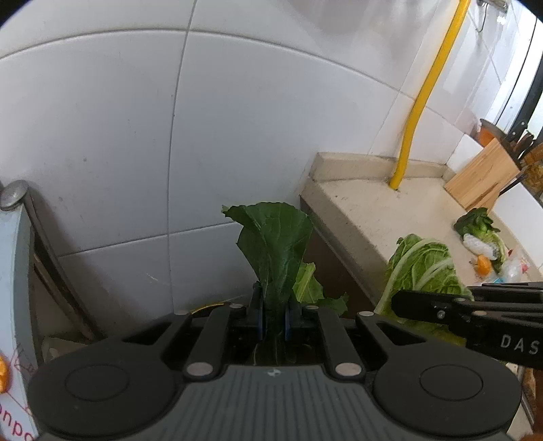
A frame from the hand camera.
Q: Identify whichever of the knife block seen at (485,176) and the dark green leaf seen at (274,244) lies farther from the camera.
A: knife block
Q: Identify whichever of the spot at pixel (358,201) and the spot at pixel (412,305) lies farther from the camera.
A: spot at pixel (358,201)
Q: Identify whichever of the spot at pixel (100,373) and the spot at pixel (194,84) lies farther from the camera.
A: spot at pixel (194,84)
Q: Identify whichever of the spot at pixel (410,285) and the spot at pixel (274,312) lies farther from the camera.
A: spot at pixel (410,285)
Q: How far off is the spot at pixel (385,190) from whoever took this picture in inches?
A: 16.7
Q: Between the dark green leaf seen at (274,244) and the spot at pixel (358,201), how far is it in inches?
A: 10.6
